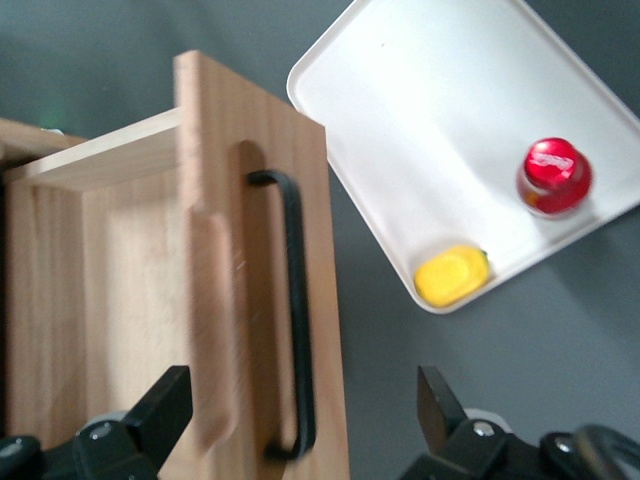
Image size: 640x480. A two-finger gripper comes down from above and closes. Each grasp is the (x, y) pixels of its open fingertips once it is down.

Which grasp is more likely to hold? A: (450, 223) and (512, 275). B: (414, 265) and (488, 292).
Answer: B

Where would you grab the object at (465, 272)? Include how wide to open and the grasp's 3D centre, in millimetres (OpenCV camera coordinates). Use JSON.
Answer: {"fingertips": [[433, 247], [475, 303]], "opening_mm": 74, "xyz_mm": [140, 37, 415]}

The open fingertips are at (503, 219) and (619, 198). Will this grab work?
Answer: No

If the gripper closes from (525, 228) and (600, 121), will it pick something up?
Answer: Yes

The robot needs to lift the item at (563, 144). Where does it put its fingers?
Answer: [[526, 226], [593, 119]]

